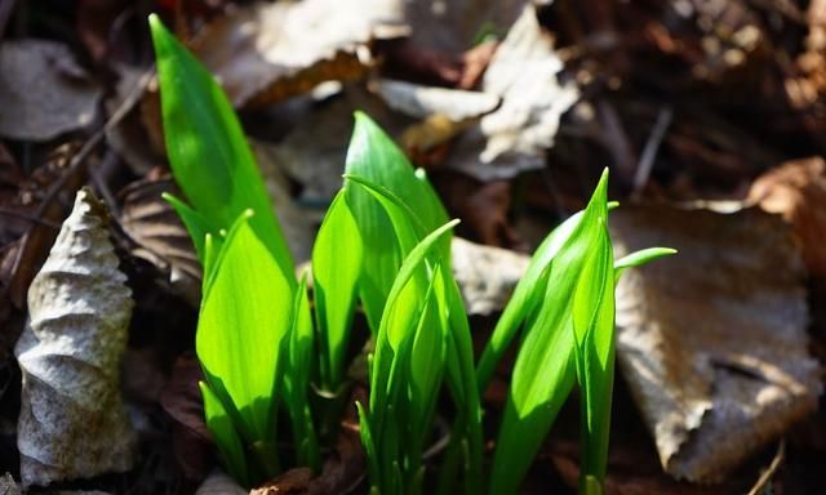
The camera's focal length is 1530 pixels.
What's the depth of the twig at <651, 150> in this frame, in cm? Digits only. 48.7
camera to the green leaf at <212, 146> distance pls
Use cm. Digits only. 35.6
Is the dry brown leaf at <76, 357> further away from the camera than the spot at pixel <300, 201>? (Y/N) N.
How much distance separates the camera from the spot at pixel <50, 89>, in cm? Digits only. 42.9
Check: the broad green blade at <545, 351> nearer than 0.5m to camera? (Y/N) Y.
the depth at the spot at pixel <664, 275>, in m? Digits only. 0.431
